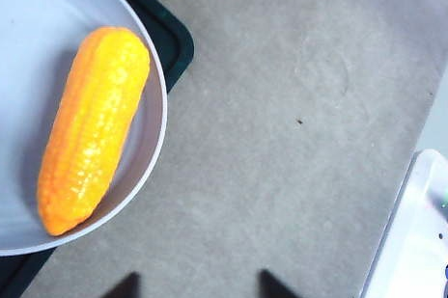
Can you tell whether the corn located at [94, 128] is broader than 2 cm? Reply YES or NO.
YES.
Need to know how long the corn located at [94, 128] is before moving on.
13.5 cm.
